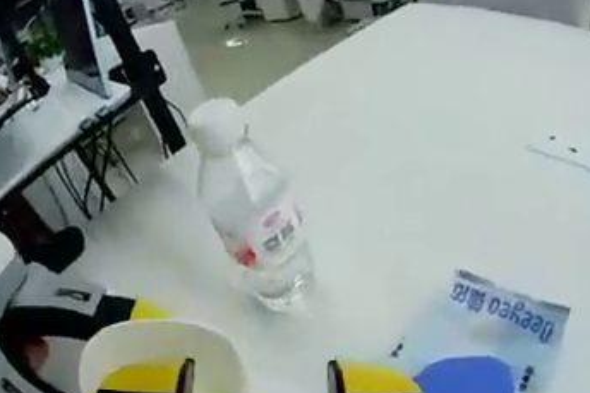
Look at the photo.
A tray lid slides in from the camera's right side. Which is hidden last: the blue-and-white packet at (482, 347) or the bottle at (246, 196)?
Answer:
the bottle
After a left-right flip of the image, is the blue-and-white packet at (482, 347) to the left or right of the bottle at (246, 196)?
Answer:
left
